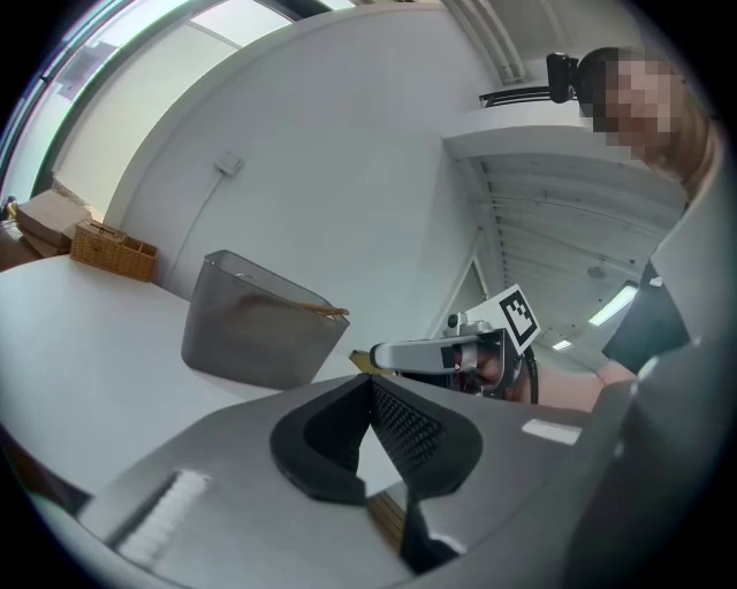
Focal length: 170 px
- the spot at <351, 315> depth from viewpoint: 3.6 ft
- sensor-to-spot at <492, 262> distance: 7.5 ft
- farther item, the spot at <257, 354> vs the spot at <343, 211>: The spot at <343, 211>
